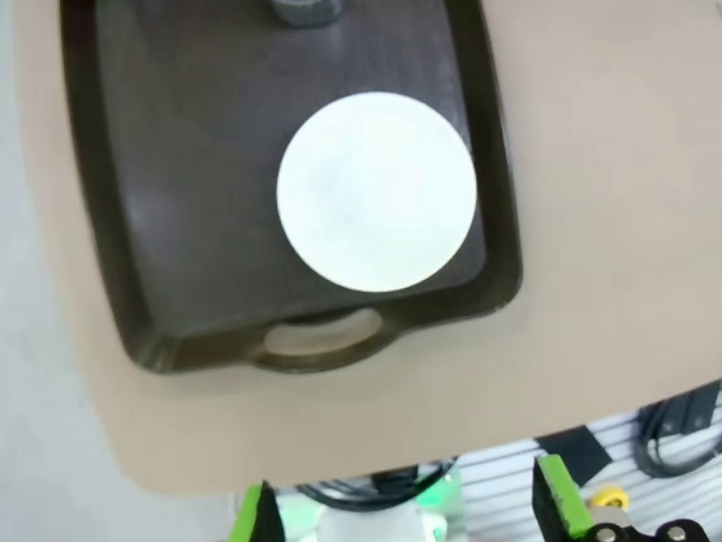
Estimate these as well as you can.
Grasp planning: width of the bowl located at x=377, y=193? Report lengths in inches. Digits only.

4.5

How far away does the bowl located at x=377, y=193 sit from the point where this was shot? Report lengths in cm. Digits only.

26.1

